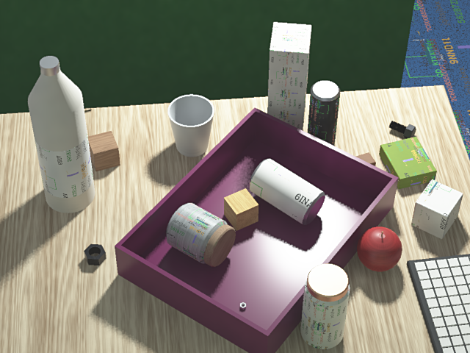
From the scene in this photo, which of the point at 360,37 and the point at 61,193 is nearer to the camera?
the point at 61,193

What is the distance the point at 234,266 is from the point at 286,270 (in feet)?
0.283

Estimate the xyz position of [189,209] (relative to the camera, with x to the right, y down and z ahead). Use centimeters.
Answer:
(-7.5, 5.4, 178.2)

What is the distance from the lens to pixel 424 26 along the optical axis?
368.6 cm

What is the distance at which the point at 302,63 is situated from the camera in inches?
73.84

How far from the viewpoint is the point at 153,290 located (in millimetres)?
1752

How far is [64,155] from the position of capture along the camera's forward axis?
5.832 feet

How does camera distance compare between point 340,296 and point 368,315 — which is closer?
point 340,296

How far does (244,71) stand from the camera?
95.94 inches

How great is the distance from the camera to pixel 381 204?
1.828 meters

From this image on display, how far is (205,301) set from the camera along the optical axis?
5.481 ft

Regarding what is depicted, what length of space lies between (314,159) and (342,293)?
39.7cm

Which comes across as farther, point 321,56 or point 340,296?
point 321,56

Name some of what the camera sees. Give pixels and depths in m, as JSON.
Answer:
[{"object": "cup", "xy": [191, 116], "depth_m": 1.987}, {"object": "jar", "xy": [200, 234], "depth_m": 1.752}]

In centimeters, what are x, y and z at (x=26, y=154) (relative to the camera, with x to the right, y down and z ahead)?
(-38.4, -4.1, 197.9)

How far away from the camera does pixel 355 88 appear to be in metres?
2.511

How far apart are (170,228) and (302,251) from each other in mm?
231

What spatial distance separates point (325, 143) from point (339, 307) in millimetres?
381
